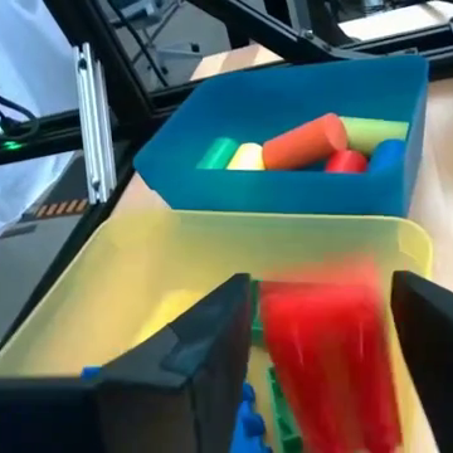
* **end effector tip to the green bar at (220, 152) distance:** 23.2 centimetres
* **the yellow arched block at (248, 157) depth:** 30.6 centimetres
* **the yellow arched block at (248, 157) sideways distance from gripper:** left by 3.8 centimetres
